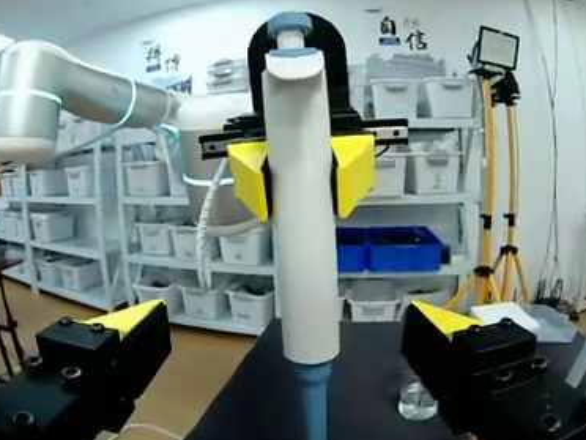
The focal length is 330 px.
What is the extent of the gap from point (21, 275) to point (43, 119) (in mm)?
3552

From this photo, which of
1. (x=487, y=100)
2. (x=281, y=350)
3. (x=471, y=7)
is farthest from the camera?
(x=471, y=7)

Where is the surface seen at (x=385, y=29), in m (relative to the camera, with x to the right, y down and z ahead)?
(0.695, -1.396, 2.105)

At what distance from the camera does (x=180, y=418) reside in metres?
1.299

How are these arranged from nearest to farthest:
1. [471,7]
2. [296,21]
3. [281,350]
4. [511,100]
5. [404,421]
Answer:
[296,21] → [404,421] → [281,350] → [511,100] → [471,7]

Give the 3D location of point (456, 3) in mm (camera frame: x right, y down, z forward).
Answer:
(1287, -1636, 1949)

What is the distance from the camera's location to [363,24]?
83.97 inches

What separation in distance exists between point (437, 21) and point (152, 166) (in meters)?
2.331

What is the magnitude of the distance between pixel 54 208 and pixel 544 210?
4.447 meters

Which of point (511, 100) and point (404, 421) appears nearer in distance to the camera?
point (404, 421)

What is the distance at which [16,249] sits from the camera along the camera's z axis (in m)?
2.774

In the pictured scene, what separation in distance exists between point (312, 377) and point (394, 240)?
2090mm

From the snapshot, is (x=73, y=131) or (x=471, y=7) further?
(x=73, y=131)

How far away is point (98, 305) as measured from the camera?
233.0 cm

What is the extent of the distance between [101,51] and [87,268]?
2.136m

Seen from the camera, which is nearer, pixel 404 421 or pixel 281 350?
pixel 404 421

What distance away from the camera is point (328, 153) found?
0.398 ft

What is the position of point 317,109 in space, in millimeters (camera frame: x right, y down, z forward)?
(9, -40, 115)

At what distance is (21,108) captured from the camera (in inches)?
13.24

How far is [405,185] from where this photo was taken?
185.2 cm

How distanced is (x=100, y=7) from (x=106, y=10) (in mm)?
90

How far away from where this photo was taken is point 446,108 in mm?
1639

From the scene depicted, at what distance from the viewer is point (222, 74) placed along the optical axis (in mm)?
1864
